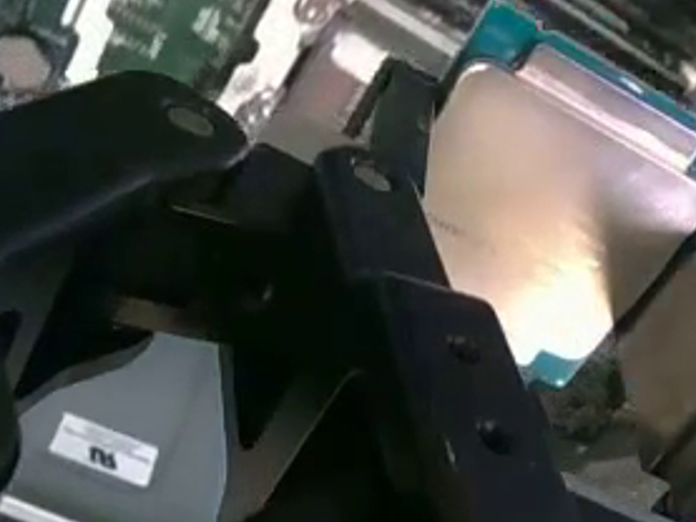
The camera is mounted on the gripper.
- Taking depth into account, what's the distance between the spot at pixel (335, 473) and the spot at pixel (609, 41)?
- 0.28 m
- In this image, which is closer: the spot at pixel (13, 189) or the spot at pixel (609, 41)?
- The spot at pixel (13, 189)
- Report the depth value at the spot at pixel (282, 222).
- 0.11 m
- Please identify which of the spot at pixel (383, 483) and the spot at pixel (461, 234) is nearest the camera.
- The spot at pixel (383, 483)
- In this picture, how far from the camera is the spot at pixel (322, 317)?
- 0.10 m
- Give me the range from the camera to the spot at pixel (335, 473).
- 0.08 m
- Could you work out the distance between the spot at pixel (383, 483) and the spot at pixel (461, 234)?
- 0.07 m
